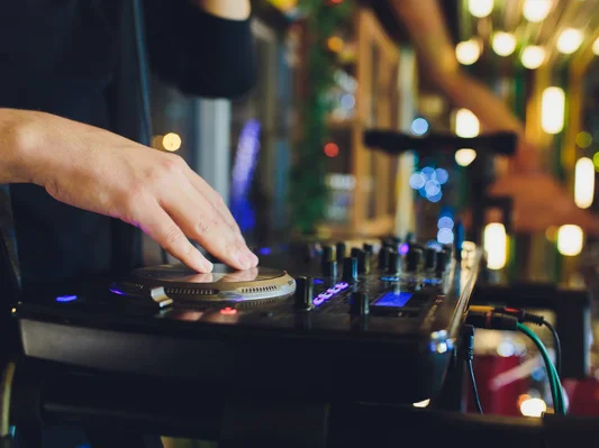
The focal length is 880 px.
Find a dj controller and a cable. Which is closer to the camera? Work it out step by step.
Dj controller: at (270, 322), depth ≈ 76.1 cm
Cable: at (548, 369), depth ≈ 96.2 cm
Comparison: 76.1 < 96.2
Closer: dj controller
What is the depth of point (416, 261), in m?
1.065
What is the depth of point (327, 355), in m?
0.739
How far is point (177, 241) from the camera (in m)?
0.900
